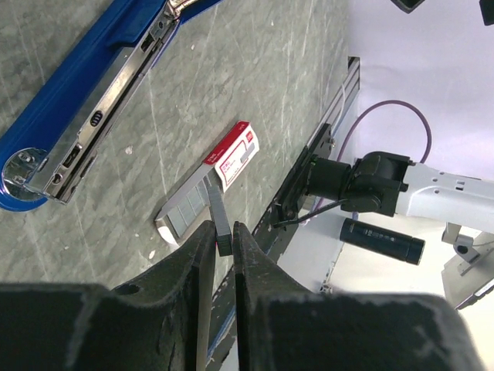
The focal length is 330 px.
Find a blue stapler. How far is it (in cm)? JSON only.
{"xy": [39, 160], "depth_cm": 16.8}
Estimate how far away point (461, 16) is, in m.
0.533
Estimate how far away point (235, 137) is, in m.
0.322
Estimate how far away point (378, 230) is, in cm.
88.0
